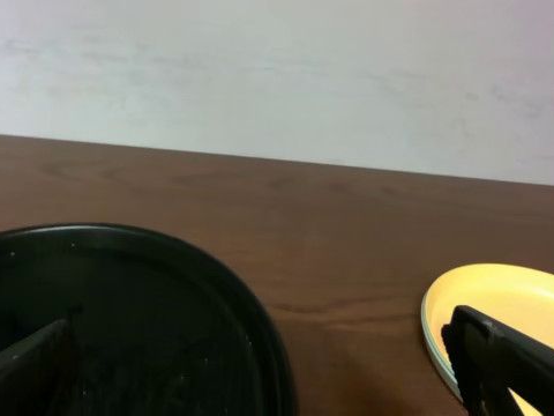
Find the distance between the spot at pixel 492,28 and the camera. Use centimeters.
Somewhere near 53.2 centimeters.

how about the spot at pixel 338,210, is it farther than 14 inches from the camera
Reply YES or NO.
YES

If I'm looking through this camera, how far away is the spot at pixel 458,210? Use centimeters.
I'd say 53.4 centimeters.

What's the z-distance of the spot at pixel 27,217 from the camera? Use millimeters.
406 millimeters.

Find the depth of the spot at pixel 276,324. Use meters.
0.319 meters.

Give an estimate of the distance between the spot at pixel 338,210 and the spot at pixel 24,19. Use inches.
Just about 20.7 inches.

